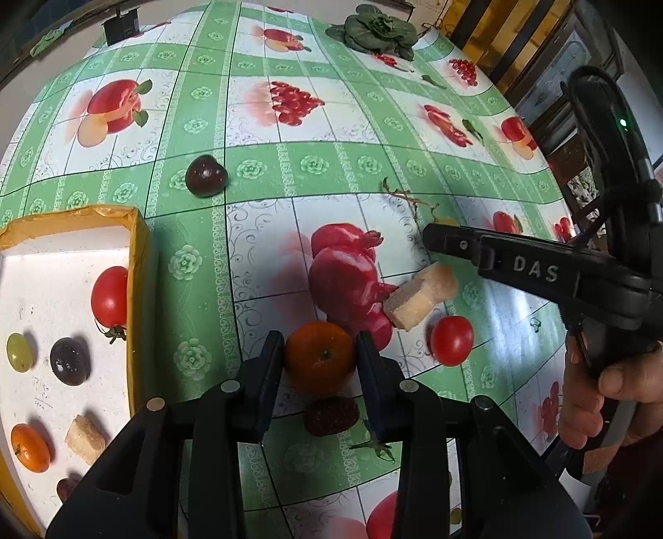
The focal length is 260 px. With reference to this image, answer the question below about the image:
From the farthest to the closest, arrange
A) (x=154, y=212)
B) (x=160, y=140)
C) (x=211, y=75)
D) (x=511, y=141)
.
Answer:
(x=511, y=141) > (x=211, y=75) > (x=160, y=140) > (x=154, y=212)

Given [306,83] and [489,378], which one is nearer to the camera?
[489,378]

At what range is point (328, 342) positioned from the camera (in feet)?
0.36

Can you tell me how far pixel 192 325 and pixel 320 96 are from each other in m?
0.25

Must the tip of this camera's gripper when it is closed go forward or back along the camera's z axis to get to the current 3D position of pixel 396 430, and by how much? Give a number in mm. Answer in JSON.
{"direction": "back", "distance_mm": 65}

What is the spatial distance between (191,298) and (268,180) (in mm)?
99

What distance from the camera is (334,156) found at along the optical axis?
0.20 meters

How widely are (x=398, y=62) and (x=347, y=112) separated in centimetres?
29.3

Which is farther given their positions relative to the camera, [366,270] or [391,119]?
[391,119]

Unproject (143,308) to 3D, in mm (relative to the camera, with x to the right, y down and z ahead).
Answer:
(-85, 18, 102)

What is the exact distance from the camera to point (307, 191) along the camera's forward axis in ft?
0.58

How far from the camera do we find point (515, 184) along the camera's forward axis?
273 millimetres

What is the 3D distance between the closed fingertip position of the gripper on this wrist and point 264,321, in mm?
33

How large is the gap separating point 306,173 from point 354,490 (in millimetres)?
221

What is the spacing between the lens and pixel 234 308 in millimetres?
139

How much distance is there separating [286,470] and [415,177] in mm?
246

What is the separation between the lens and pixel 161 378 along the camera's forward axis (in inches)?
4.48

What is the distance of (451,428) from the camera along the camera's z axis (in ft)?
0.21

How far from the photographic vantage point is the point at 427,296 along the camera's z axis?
13.4cm

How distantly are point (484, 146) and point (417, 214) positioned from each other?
0.23 m

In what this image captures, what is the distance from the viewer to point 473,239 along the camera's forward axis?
0.394ft

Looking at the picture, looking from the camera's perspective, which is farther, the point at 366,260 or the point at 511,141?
the point at 511,141

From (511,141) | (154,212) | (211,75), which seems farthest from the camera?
(511,141)

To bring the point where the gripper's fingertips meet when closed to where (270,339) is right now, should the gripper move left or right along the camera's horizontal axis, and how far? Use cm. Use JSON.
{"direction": "left", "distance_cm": 2.2}

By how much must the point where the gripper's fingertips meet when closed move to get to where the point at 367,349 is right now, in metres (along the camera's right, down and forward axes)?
(0.021, -0.002, -0.026)

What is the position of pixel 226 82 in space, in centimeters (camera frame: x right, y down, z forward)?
(-10.4, -21.1, 21.3)

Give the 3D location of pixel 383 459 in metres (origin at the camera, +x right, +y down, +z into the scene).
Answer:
(0.040, 0.114, 0.122)
